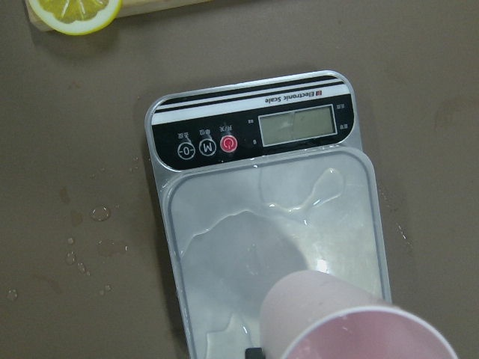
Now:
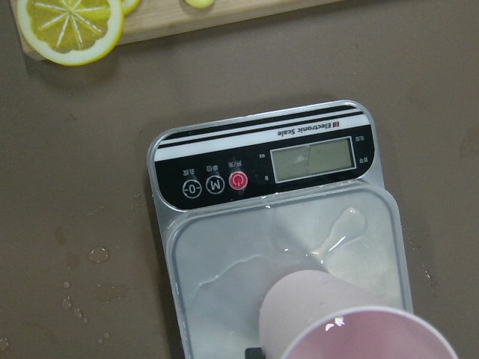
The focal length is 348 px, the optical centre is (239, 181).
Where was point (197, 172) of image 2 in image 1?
[191, 135]
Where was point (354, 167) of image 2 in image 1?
[335, 132]
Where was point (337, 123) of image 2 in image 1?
[319, 92]
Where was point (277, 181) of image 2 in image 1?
[264, 145]
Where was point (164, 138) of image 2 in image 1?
[160, 104]
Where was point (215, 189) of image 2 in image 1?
[208, 151]
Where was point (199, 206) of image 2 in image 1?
[193, 166]
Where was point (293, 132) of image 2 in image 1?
[279, 99]
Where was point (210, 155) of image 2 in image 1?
[203, 120]
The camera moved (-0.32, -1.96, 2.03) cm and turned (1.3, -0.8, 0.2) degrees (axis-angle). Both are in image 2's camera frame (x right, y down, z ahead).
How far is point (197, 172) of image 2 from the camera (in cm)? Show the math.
Same point in image 1: (191, 135)
Lens distortion: small
Corrected for the turn = (191, 135) rotated by (-1.3, 0.8, -0.2) degrees = (196, 143)
Shift in y = 143 - 172 = -29 px
Pixels from centre = 143 - 181 = -38 px
Depth = (focal length · move down - pixels from centre · move ahead) / shift = (348 · (-1.96) - (-38) · 2.03) / (-29) = (-682.08 - (-77.14)) / (-29) = -604.94 / (-29) = 20.9 cm
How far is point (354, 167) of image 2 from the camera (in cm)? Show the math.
Same point in image 1: (335, 132)
Lens distortion: small
Corrected for the turn = (335, 132) rotated by (-1.3, 0.8, -0.2) degrees = (340, 140)
Shift in y = 140 - 167 = -27 px
Pixels from centre = 140 - 181 = -41 px
Depth = (focal length · move down - pixels from centre · move ahead) / shift = (348 · (-1.96) - (-41) · 2.03) / (-27) = (-682.08 - (-83.23)) / (-27) = -598.85 / (-27) = 22.2 cm
